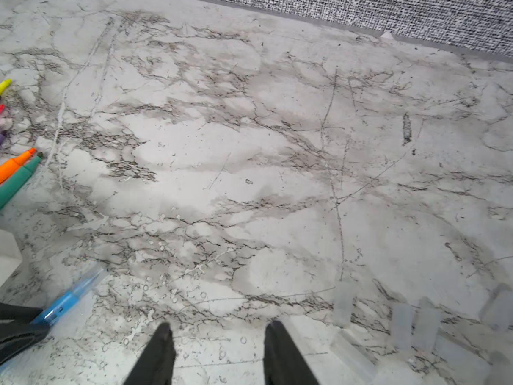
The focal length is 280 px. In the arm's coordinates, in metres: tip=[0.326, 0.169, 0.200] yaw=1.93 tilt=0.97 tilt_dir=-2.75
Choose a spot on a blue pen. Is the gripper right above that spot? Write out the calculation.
Blue pen: pixel (67, 300)
Going straight down, the gripper lands at: (233, 345)
Gap right in the picture ≈ -0.163 m
Gap up in the picture ≈ 0.035 m
Picture right, in the arm's axes = (cos(yaw), sin(yaw)) = (cos(1.93), sin(1.93)) = (-0.352, 0.936)
Picture up, in the arm's axes = (-sin(yaw), cos(yaw)) = (-0.936, -0.352)
Move = gap right · picture right + gap up · picture up = -0.163 · (-0.352, 0.936) + 0.035 · (-0.936, -0.352) = (0.025, -0.165) m
Target = tip + move = (0.326, 0.169) + (0.025, -0.165) = (0.351, 0.004) m
Length of the move = √(0.025² + (-0.165)²) = 0.167 m
Lined up (within 0.02 m)? 0.167 ≥ 0.02, so no
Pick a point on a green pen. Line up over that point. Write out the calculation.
Green pen: pixel (1, 195)
Going straight down, the gripper lands at: (233, 345)
Gap right in the picture ≈ -0.275 m
Gap up in the picture ≈ 0.145 m
Picture right, in the arm's axes = (cos(yaw), sin(yaw)) = (cos(1.93), sin(1.93)) = (-0.352, 0.936)
Picture up, in the arm's axes = (-sin(yaw), cos(yaw)) = (-0.936, -0.352)
Move = gap right · picture right + gap up · picture up = -0.275 · (-0.352, 0.936) + 0.145 · (-0.936, -0.352) = (-0.039, -0.308) m
Target = tip + move = (0.326, 0.169) + (-0.039, -0.308) = (0.287, -0.139) m
Length of the move = √((-0.039)² + (-0.308)²) = 0.310 m
Already lined up (within 0.02 m)? 0.310 ≥ 0.02, so no
